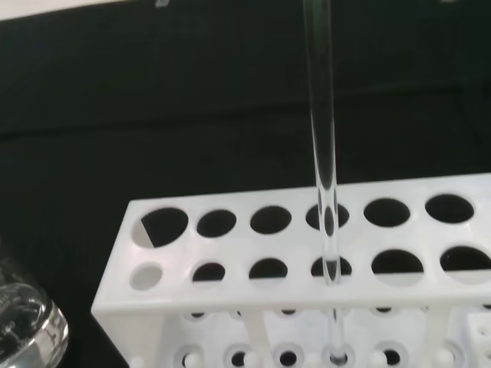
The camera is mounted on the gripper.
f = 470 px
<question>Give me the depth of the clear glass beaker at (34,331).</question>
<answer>Relative to the camera, the clear glass beaker at (34,331) sits at a depth of 277 mm.</answer>
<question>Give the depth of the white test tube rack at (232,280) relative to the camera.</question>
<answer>Measured from the camera, the white test tube rack at (232,280) is 214 mm away.</answer>
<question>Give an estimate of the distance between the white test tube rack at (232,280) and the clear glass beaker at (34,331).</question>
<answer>The distance separating the white test tube rack at (232,280) and the clear glass beaker at (34,331) is roughly 140 mm.</answer>
